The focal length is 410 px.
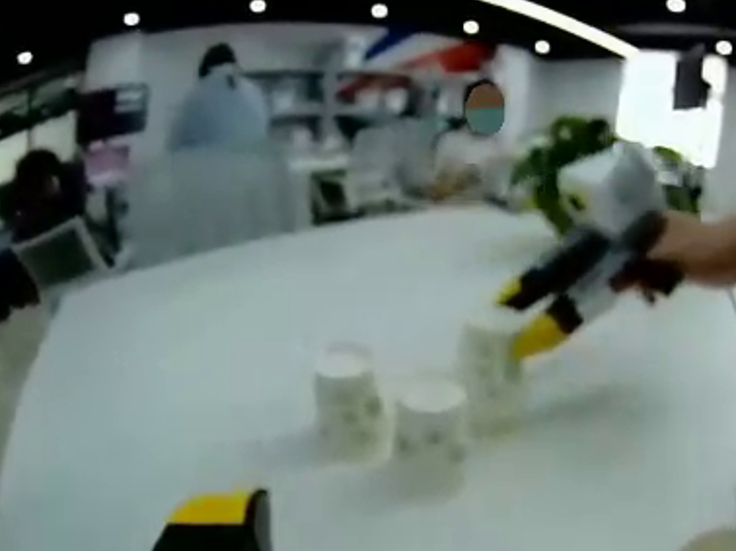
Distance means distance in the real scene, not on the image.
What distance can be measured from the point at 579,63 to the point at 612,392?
6371mm

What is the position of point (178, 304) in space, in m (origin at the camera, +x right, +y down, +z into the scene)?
(-0.358, 0.043, 0.713)

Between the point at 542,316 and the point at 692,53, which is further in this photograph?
the point at 692,53

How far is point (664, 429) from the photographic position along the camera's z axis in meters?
0.314

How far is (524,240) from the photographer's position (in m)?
0.967

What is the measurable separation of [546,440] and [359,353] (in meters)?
0.190

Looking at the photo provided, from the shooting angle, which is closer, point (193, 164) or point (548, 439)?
point (548, 439)

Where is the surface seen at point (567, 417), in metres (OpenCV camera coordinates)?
(0.194, 0.143, 0.361)

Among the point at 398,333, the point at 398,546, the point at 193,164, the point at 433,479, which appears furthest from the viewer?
the point at 193,164

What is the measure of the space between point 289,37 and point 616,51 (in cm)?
428.9

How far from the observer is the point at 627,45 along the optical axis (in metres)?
4.198

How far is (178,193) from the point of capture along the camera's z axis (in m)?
0.983

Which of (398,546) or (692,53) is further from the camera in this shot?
(692,53)

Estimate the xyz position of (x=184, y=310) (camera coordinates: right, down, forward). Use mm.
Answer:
(-333, 52, 687)

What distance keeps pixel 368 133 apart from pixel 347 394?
245.9 centimetres

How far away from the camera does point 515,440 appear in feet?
1.122

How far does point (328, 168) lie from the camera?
8.923 ft

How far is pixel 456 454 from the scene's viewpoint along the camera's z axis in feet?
0.958

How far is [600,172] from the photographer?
10.65 inches

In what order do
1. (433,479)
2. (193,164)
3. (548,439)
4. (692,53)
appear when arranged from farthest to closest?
1. (692,53)
2. (193,164)
3. (548,439)
4. (433,479)

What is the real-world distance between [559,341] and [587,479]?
125 mm

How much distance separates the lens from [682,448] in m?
0.283

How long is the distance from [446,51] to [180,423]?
236.35 inches
